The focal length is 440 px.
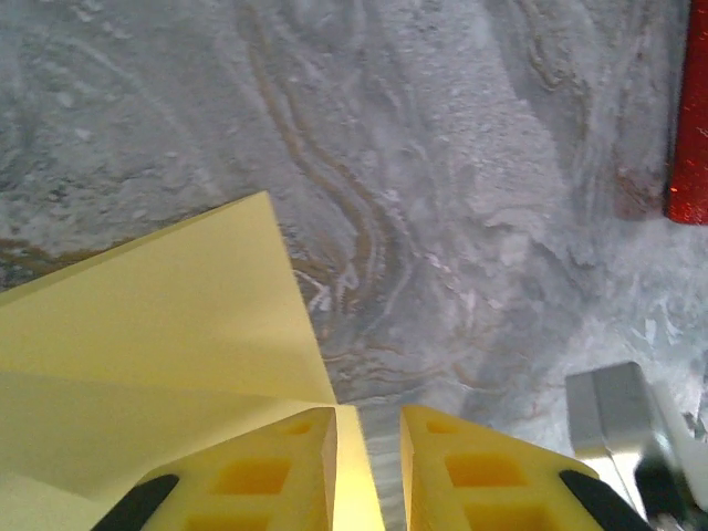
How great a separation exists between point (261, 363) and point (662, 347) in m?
0.400

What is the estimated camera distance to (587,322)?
0.270 meters

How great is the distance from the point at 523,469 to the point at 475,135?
0.136 metres

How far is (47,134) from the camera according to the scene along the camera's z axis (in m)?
0.085

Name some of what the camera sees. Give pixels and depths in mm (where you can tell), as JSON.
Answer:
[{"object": "red tube", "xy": [693, 133]}, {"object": "paper", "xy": [144, 321], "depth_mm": 99}]

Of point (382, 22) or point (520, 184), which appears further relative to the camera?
point (520, 184)

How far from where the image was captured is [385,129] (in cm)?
14.1

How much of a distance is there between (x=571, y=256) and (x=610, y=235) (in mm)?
51

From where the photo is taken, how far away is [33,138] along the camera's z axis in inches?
3.29

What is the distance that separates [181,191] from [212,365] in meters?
0.045

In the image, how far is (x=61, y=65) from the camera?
8.5 centimetres

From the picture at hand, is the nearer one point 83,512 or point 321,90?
point 83,512

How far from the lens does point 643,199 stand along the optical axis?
0.300 meters

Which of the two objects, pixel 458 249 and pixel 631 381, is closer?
pixel 631 381

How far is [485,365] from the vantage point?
0.201m

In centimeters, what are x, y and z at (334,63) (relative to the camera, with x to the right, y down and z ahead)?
(-0.7, -5.8, 12.5)

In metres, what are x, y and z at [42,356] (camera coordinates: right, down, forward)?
(-0.064, 0.018, 0.087)

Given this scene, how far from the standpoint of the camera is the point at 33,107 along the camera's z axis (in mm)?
83
